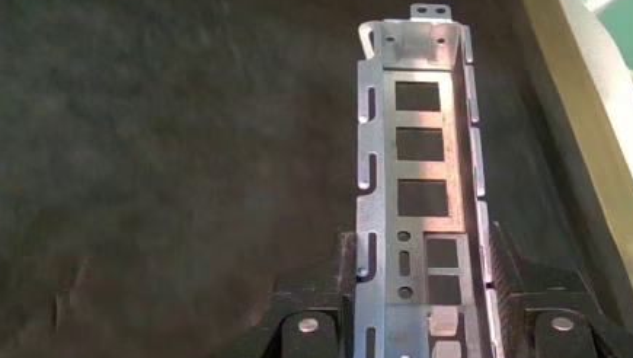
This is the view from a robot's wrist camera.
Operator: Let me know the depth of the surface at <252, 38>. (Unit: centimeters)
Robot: 26.6 cm
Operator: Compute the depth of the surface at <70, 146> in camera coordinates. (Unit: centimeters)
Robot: 20.8 cm
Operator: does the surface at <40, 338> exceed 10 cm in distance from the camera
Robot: yes
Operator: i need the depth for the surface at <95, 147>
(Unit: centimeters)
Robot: 21.1 cm
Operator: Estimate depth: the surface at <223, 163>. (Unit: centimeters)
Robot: 23.3 cm
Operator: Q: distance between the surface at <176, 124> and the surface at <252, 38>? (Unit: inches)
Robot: 2.2 in
